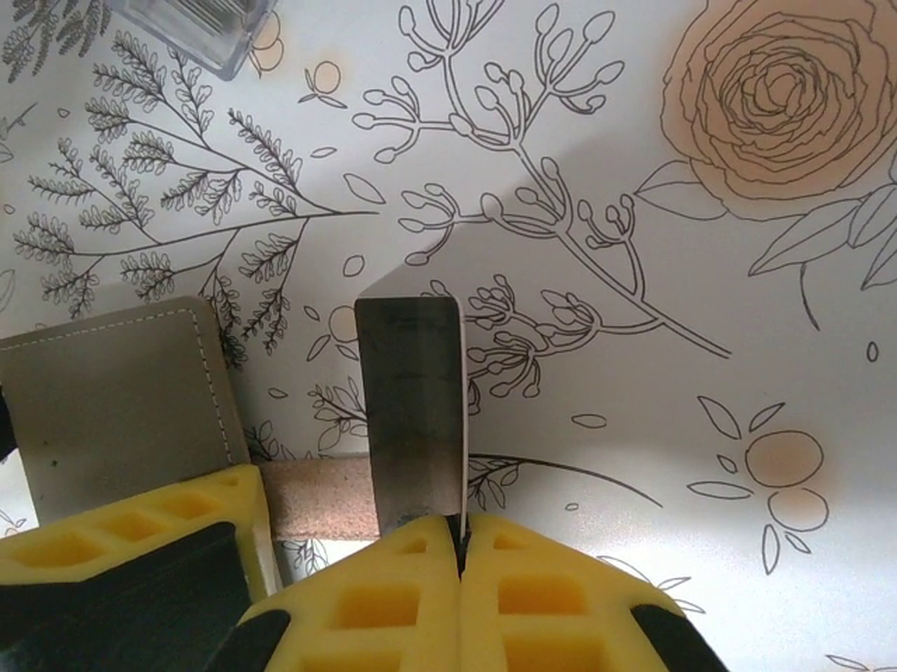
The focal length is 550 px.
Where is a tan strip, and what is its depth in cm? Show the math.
Location: (318, 497)
Edges: (317, 459), (322, 537)
Apparent size = sqrt((322 - 317)**2 + (537 - 459)**2) = 78 px
True size ~ 2.0 cm
Distance = focal length * true size / apparent size = 550 * 2.0 / 78 = 14.1 cm
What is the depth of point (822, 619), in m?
0.10
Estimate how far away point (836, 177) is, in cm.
9.1
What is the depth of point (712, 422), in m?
0.10
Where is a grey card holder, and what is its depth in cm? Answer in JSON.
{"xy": [119, 399], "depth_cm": 13.8}
